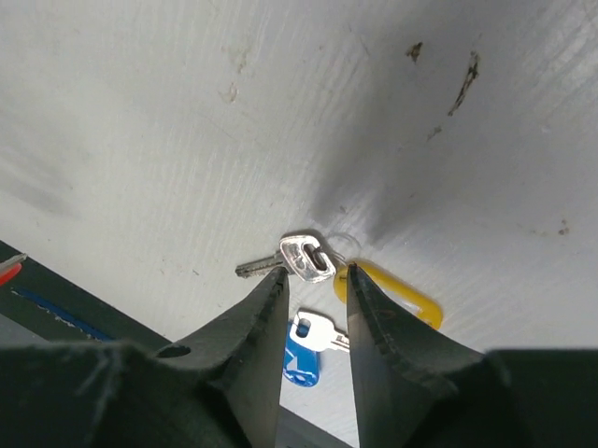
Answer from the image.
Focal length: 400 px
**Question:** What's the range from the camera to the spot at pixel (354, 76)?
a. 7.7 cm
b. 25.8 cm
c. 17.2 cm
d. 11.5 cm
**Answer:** d.

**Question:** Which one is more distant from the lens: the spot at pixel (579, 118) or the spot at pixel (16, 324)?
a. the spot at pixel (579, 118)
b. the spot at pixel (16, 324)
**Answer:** b.

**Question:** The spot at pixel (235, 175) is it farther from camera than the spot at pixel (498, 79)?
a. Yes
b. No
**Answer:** a.

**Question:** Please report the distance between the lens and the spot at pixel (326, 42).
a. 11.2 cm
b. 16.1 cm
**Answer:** a.

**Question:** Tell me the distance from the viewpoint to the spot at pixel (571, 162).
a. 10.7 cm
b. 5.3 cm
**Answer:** a.

